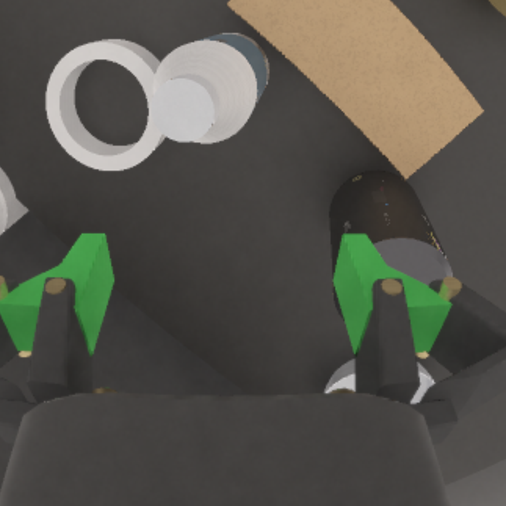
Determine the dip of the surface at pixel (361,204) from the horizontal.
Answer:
roughly 90°
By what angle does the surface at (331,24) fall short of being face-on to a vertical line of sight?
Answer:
roughly 0°
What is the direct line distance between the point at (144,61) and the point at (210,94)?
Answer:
roughly 124 mm
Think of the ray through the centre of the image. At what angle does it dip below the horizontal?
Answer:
roughly 57°
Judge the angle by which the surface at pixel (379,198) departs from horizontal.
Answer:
roughly 90°
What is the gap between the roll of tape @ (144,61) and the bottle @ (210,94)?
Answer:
roughly 18 mm
